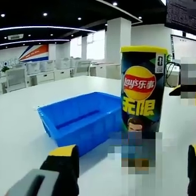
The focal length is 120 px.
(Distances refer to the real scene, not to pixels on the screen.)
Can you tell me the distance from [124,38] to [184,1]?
3733 millimetres

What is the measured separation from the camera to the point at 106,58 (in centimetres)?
453.1

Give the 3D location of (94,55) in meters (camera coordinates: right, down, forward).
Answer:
(-0.224, -2.046, 5.660)

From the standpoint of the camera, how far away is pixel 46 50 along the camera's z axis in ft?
20.756

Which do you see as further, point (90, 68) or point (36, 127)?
point (90, 68)

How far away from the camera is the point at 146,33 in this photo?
13.482ft

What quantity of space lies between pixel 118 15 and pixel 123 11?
498 millimetres

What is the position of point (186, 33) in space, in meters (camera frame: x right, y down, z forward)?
(0.717, -0.561, 0.714)

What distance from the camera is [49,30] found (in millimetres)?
5064

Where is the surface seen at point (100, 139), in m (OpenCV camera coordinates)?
(0.002, 0.095, 0.269)

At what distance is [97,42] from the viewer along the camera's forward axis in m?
5.443

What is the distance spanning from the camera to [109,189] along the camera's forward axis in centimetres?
15.6

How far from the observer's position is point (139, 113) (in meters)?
0.154

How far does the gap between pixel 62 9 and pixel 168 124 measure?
4472 mm

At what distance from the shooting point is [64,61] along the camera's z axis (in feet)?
8.351

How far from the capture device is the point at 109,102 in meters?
0.393

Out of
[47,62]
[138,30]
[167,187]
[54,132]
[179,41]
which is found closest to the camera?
[167,187]

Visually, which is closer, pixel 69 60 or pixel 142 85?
pixel 142 85

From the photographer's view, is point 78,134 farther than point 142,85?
Yes

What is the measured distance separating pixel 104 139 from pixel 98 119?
0.065 meters

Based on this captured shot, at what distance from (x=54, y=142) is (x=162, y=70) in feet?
0.964

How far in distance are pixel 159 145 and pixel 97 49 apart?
577.4 cm

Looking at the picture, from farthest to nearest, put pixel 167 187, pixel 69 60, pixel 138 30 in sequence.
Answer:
pixel 138 30 > pixel 69 60 > pixel 167 187
